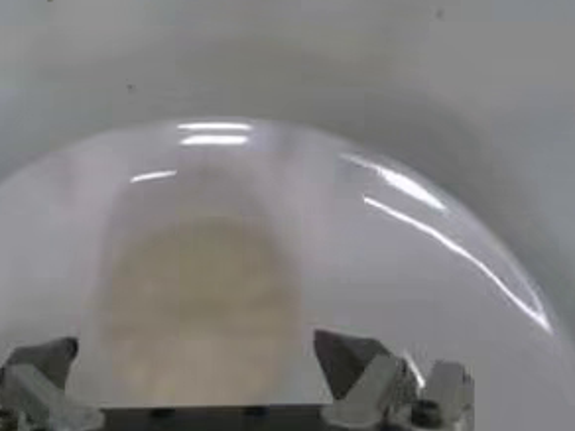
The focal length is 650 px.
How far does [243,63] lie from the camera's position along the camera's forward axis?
310 mm

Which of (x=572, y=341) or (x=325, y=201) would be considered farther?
(x=572, y=341)

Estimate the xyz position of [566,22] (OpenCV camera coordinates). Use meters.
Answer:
(0.134, -0.095, 0.343)

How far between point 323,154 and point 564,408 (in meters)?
0.145

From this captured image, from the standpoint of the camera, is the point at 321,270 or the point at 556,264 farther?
the point at 556,264

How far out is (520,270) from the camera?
11.41 inches

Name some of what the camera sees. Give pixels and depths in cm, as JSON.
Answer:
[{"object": "pale bun", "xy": [195, 294], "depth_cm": 28.1}]

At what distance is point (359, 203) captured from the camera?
28.9 cm

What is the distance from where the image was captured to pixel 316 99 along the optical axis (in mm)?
314

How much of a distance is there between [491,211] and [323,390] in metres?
0.115

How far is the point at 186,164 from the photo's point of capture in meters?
0.276

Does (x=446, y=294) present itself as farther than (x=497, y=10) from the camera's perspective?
No

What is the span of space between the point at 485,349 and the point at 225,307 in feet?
0.367

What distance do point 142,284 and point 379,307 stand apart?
0.339 ft

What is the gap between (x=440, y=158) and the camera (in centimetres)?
32.1

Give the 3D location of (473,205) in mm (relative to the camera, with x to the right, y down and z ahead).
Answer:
(84, -5, 320)

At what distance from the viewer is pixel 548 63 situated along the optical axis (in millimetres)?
338

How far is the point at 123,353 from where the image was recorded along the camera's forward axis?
10.75 inches
